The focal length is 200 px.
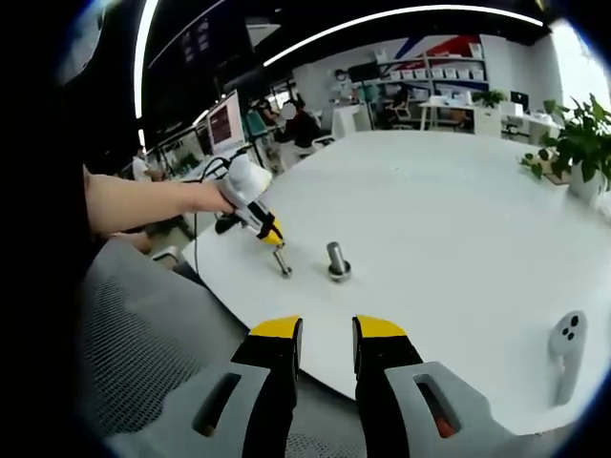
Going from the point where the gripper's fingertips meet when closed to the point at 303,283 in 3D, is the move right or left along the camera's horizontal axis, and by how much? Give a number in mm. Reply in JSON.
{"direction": "left", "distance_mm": 40}

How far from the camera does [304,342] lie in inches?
9.52

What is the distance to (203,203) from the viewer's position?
0.323 m

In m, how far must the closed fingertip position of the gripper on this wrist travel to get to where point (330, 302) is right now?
0.168

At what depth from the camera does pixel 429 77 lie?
3482 millimetres

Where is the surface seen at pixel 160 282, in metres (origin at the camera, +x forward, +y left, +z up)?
(0.256, 0.273, -0.095)

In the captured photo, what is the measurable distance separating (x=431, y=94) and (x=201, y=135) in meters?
6.065

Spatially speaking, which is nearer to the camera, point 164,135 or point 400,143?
point 400,143

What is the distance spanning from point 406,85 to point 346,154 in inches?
200.72

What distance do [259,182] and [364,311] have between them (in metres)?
0.260

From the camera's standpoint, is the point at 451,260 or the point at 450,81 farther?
the point at 450,81

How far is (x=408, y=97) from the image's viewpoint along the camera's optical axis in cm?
396.9

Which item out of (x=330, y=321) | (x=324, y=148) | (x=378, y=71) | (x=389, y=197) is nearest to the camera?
(x=330, y=321)

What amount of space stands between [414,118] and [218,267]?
4997 mm

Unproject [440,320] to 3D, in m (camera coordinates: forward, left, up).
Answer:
(0.208, -0.157, -0.121)

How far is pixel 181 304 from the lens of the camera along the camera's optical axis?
10.18 inches

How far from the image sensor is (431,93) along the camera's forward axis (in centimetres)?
370.6

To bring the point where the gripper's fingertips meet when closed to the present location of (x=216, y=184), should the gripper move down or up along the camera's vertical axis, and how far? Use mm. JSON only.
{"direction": "up", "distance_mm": 135}

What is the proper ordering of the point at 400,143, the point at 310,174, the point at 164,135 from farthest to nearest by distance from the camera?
the point at 164,135 → the point at 400,143 → the point at 310,174

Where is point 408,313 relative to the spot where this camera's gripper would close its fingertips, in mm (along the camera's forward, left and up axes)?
(107, -107, -60)

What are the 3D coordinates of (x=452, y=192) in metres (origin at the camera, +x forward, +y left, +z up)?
(0.420, -0.332, 0.088)

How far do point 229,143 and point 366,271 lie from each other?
2.688 ft

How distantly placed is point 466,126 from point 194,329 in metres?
5.115

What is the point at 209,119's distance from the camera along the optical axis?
0.833 meters

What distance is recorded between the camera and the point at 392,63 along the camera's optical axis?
3.808 metres

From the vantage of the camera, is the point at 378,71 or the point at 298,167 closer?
the point at 298,167

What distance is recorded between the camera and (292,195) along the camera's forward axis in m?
0.640
